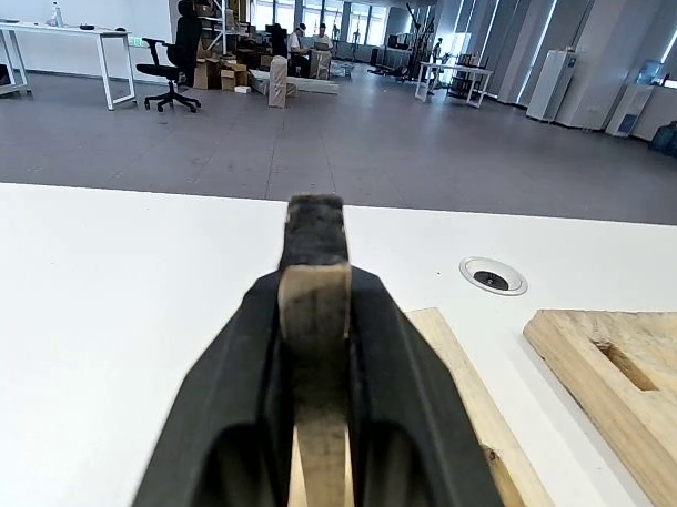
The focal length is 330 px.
[request] What distance is the wooden bar at (316, 322) from the camera at?
A. 0.114 m
B. 0.064 m
[reply] B
[request] For this image, is the camera closer to pixel (623, 500) or not, when compared with pixel (319, 426)?
A. Yes
B. No
[reply] B
[request] Of pixel (84, 285) and pixel (593, 492), which has the smaller depth?
A. pixel (84, 285)
B. pixel (593, 492)
[reply] B
[request] the depth at pixel (98, 466)?
A. 0.147 m
B. 0.854 m
C. 0.265 m
D. 0.475 m
[reply] A
[request] Pixel (225, 342) closer than pixel (27, 411)?
A. No
B. Yes
[reply] B
